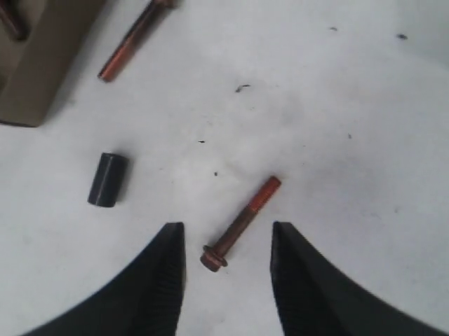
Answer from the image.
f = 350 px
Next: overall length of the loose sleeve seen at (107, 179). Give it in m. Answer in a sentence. The length of the loose sleeve seen at (107, 179) is about 0.034 meters.
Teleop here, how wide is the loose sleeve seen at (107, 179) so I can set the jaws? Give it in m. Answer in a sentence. Width-wise, the loose sleeve seen at (107, 179) comes in at 0.018 meters.
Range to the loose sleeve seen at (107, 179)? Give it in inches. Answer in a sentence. Seen from the camera, the loose sleeve seen at (107, 179) lies at a depth of 8.6 inches.
